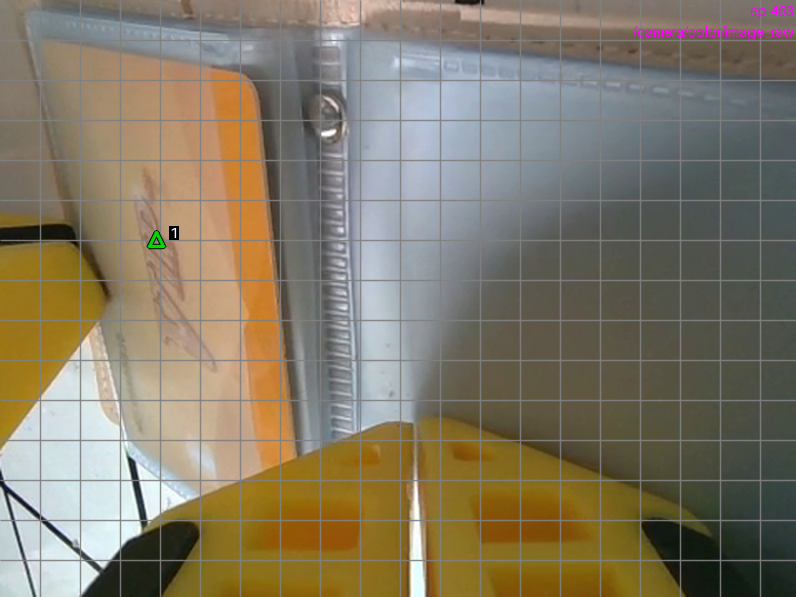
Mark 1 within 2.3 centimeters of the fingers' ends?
No
